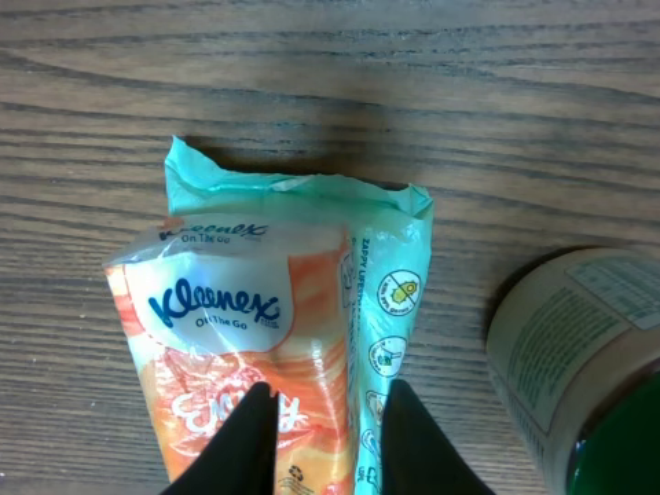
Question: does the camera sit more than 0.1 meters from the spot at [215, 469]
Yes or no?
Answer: no

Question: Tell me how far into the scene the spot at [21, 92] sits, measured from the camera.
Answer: 13.3 centimeters

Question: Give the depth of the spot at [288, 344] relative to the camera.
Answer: 9.0 centimeters

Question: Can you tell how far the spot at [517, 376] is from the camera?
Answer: 12.2 centimeters

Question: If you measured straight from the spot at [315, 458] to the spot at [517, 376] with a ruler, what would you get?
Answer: 6.0 centimeters

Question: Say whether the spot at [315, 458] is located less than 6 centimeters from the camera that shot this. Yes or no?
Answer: no

